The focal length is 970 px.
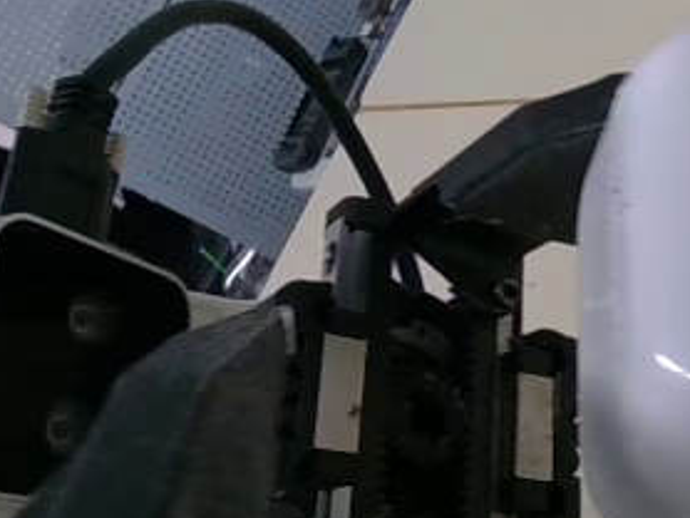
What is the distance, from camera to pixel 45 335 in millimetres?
161

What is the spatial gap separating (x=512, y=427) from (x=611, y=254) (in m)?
0.093

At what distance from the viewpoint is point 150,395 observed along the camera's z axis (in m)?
0.080

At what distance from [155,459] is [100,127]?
0.131m

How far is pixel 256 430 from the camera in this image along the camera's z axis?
8.9 centimetres

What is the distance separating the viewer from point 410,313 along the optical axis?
0.580ft

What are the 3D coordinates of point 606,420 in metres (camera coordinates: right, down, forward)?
(0.024, 0.015, 0.087)

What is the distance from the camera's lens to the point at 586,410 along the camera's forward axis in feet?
0.301

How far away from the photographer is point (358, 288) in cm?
17.2

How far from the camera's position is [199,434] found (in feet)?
0.252

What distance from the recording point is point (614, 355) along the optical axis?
0.086 m

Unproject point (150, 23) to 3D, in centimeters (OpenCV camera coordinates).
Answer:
(-4.0, -4.9, 20.3)

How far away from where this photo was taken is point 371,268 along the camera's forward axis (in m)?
0.174

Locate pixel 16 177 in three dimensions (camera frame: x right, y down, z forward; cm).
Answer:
(-5.9, -1.5, 18.4)
